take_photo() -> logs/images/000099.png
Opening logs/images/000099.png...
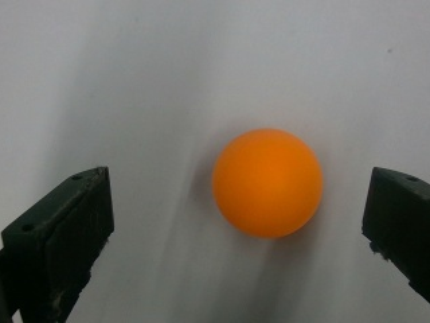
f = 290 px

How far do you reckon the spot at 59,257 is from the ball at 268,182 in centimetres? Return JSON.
{"value_cm": 6.3}
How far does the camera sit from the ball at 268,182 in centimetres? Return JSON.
{"value_cm": 9.6}
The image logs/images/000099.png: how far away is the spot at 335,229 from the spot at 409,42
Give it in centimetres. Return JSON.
{"value_cm": 8.6}
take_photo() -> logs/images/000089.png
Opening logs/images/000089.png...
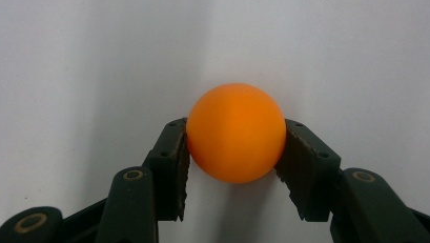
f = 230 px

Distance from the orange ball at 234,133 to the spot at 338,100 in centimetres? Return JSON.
{"value_cm": 6.9}
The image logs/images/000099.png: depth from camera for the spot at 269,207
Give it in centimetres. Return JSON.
{"value_cm": 9.8}
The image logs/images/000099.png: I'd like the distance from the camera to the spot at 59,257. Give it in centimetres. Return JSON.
{"value_cm": 6.4}
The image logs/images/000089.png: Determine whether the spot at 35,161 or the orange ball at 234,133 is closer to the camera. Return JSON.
{"value": "orange ball at 234,133"}
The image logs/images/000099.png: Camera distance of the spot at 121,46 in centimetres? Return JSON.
{"value_cm": 14.6}
